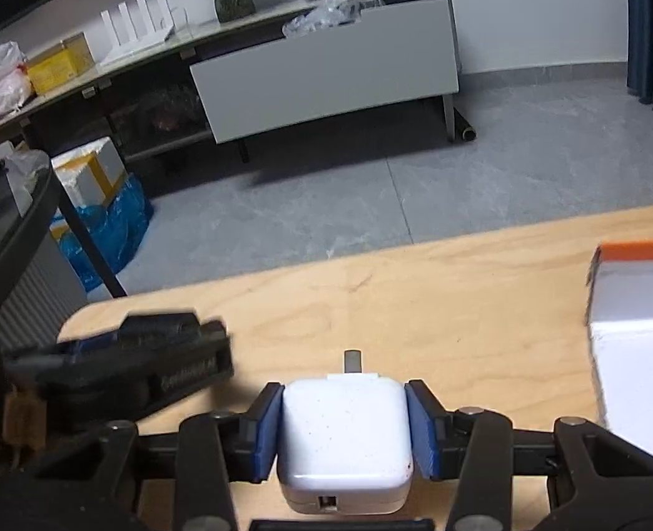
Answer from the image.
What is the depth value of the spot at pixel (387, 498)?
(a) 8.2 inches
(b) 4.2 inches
(b)
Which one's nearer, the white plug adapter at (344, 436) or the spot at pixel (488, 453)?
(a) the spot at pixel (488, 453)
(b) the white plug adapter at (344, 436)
(a)
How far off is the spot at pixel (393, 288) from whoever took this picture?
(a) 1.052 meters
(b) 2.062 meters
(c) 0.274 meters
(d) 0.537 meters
(c)
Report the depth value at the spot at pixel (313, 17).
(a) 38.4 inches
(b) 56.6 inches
(a)
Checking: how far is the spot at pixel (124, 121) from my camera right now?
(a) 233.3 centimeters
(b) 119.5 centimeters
(b)
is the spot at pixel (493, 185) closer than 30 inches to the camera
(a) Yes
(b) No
(b)
